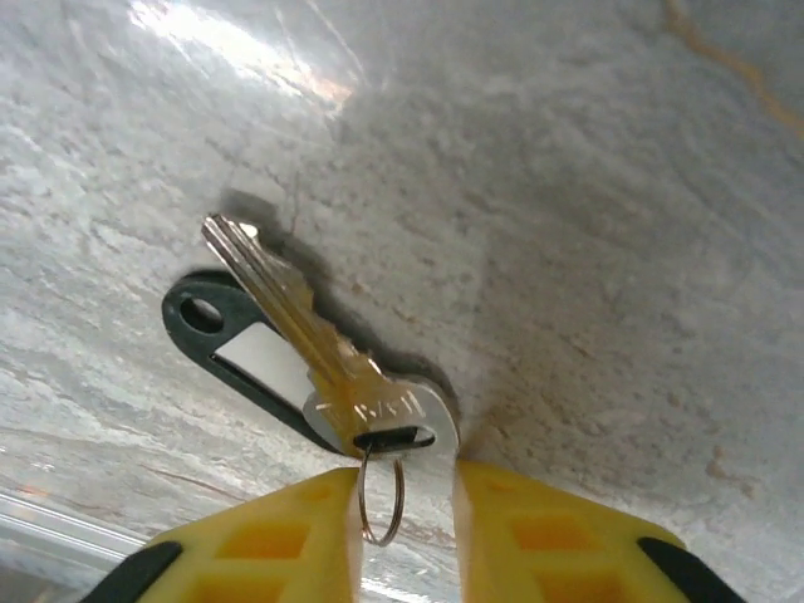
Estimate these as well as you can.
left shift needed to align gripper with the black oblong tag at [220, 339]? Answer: yes
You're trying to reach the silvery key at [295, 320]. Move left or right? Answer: left
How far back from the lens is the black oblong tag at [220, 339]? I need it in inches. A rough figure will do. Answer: 3 in
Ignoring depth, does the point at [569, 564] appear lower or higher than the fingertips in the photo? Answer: lower
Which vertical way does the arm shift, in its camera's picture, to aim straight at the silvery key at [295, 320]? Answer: up
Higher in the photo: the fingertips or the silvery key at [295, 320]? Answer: the silvery key at [295, 320]
